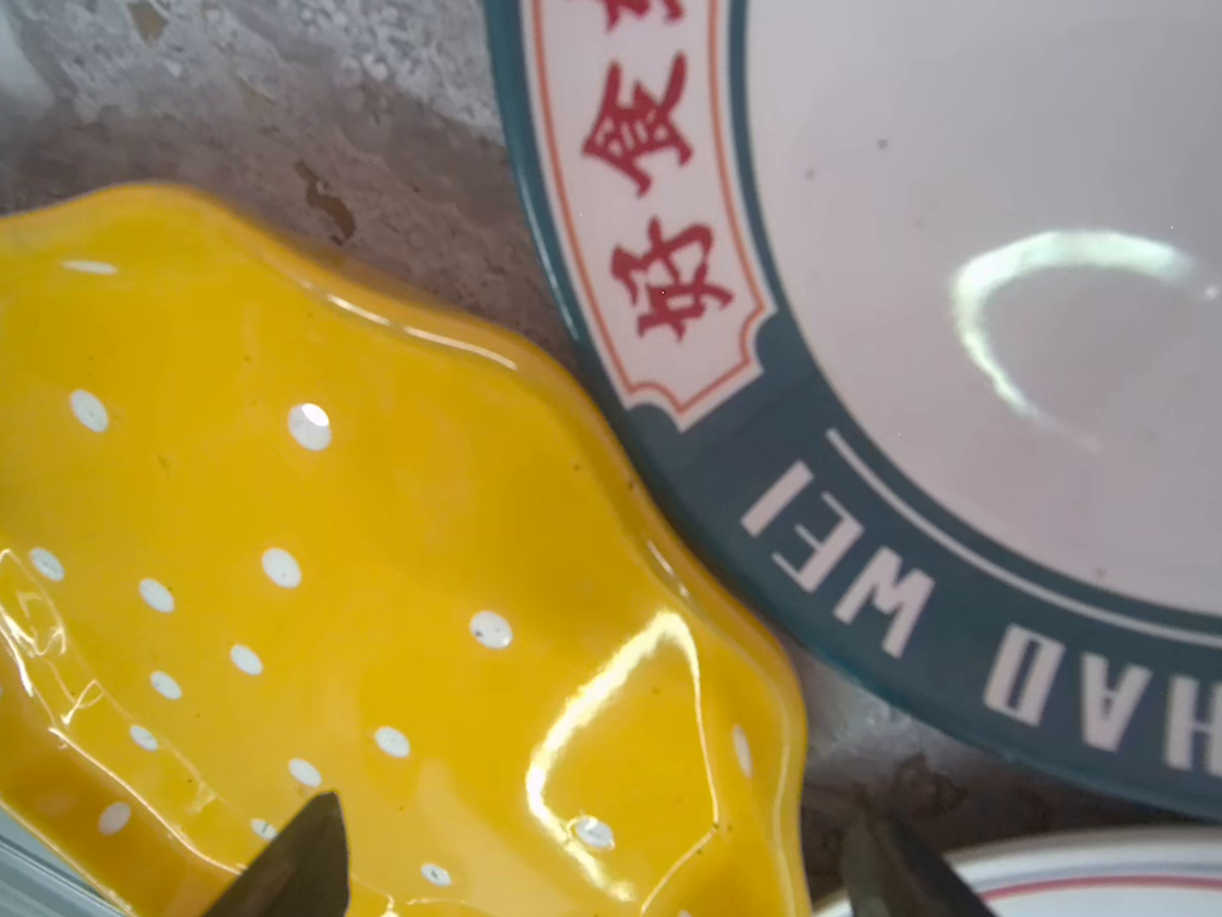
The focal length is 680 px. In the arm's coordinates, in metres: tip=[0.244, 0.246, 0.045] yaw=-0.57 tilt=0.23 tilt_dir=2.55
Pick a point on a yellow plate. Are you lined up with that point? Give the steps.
Yellow plate: at (254, 542)
Spot straight below the gripper: (626, 691)
Error right in the image ~ -0.071 m
Error up in the image ~ 0.016 m
Image right, in the arm's axes = (cos(yaw), sin(yaw)) = (cos(-0.57), sin(-0.57)) = (0.842, -0.540)
Image up, in the arm's axes = (-sin(yaw), cos(yaw)) = (0.540, 0.842)
Move = error right * image right + error up * image up = -0.071 * (0.842, -0.540) + 0.016 * (0.540, 0.842) = (-0.051, 0.052) m
New position = tip + move = (0.244, 0.246) + (-0.051, 0.052) = (0.193, 0.298) m
Length of the move = sqrt((-0.051)**2 + 0.052**2) = 0.073 m
Lined up (within 0.02 m)? 0.073 >= 0.02, so no
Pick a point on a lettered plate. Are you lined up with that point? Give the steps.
Lettered plate: at (1039, 205)
Spot straight below the gripper: (626, 691)
Error right in the image ~ 0.044 m
Error up in the image ~ 0.077 m
Image right, in the arm's axes = (cos(yaw), sin(yaw)) = (cos(-0.57), sin(-0.57)) = (0.842, -0.540)
Image up, in the arm's axes = (-sin(yaw), cos(yaw)) = (0.540, 0.842)
Move = error right * image right + error up * image up = 0.044 * (0.842, -0.540) + 0.077 * (0.540, 0.842) = (0.079, 0.041) m
New position = tip + move = (0.244, 0.246) + (0.079, 0.041) = (0.323, 0.287) m
Length of the move = sqrt(0.079**2 + 0.041**2) = 0.089 m
Lined up (within 0.02 m)? 0.089 >= 0.02, so no
